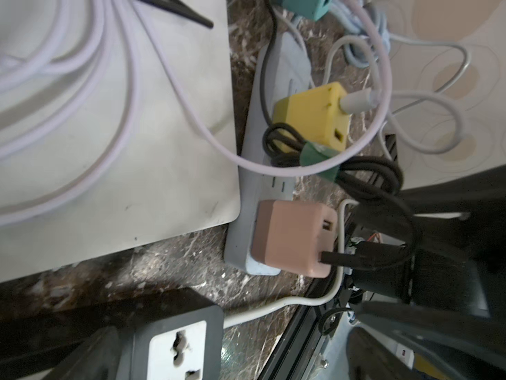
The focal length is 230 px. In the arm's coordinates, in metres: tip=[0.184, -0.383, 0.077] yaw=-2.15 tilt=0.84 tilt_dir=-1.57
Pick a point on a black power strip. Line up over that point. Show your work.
Black power strip: pixel (177, 354)
Spot straight below the gripper: (174, 304)
Offset right in the picture ≈ -0.001 m
Offset up in the picture ≈ -0.024 m
Picture right, in the arm's axes = (cos(yaw), sin(yaw)) = (cos(-2.15), sin(-2.15)) = (-0.547, -0.837)
Picture up, in the arm's axes = (-sin(yaw), cos(yaw)) = (0.837, -0.547)
Move = offset right × picture right + offset up × picture up = -0.001 × (-0.547, -0.837) + (-0.024) × (0.837, -0.547) = (-0.020, 0.014) m
Goal = tip + move = (0.184, -0.383) + (-0.020, 0.014) = (0.164, -0.369) m
Length of the move = √((-0.020)² + 0.014²) = 0.024 m
Already lined up (within 0.02 m)? 0.024 ≥ 0.02, so no
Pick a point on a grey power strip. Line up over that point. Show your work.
Grey power strip: pixel (251, 201)
Spot straight below the gripper: (174, 304)
Offset right in the picture ≈ 0.068 m
Offset up in the picture ≈ 0.051 m
Picture right, in the arm's axes = (cos(yaw), sin(yaw)) = (cos(-2.15), sin(-2.15)) = (-0.547, -0.837)
Picture up, in the arm's axes = (-sin(yaw), cos(yaw)) = (0.837, -0.547)
Move = offset right × picture right + offset up × picture up = 0.068 × (-0.547, -0.837) + 0.051 × (0.837, -0.547) = (0.005, -0.085) m
Goal = tip + move = (0.184, -0.383) + (0.005, -0.085) = (0.189, -0.468) m
Length of the move = √(0.005² + (-0.085)²) = 0.085 m
Already lined up (within 0.02 m)? 0.085 ≥ 0.02, so no
